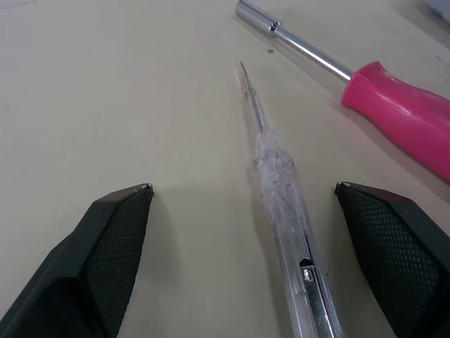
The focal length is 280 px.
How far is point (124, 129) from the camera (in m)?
0.116
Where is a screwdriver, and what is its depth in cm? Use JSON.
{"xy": [314, 320], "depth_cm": 7.3}
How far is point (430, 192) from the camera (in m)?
0.105
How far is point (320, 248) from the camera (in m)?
0.089
